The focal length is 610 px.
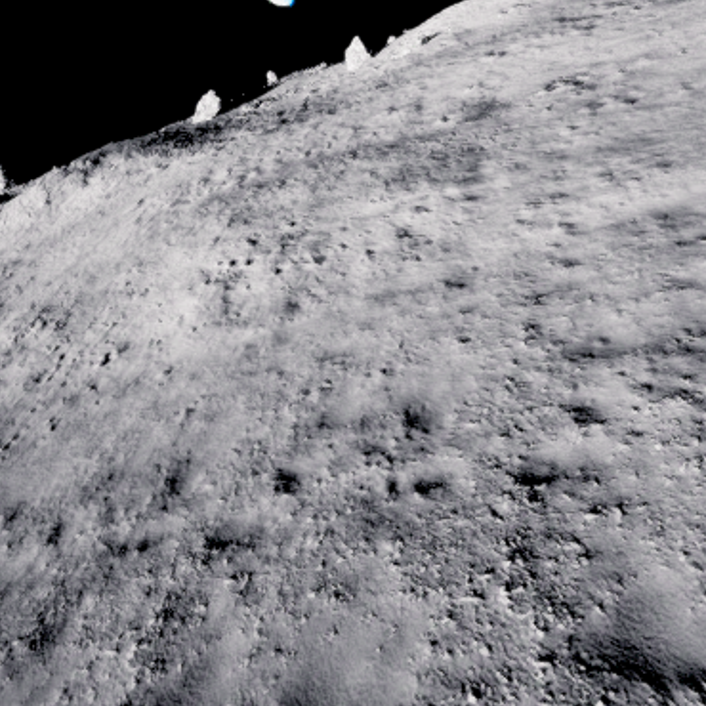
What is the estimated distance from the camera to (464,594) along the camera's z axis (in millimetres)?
5679

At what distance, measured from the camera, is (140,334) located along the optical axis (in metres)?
18.3

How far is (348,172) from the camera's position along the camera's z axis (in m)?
23.0

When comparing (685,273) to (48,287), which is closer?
(685,273)

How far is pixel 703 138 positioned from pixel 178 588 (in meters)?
12.2

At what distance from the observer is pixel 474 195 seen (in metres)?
15.1

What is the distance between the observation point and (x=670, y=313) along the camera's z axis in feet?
24.8

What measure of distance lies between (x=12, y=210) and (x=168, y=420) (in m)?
44.6

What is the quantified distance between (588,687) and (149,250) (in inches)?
999

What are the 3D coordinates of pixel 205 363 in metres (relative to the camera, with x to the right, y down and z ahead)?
(-3.16, 0.12, 14.38)

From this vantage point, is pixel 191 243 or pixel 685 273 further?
pixel 191 243

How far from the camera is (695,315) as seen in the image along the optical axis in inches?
286

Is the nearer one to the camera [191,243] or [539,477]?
[539,477]

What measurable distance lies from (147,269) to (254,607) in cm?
1943

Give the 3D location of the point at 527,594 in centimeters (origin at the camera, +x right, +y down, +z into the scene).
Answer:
(150, 200, 533)

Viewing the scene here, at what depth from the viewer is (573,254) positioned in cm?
1032

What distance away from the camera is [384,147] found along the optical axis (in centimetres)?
2352

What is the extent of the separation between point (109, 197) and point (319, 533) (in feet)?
135

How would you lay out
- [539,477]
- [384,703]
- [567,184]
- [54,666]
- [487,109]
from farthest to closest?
[487,109], [567,184], [54,666], [539,477], [384,703]

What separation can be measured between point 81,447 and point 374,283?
6600 millimetres

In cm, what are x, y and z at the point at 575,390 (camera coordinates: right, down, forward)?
(274, 44, 730)

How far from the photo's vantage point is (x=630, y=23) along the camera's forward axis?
2234 centimetres

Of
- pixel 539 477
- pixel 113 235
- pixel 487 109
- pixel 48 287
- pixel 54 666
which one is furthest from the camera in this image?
pixel 113 235
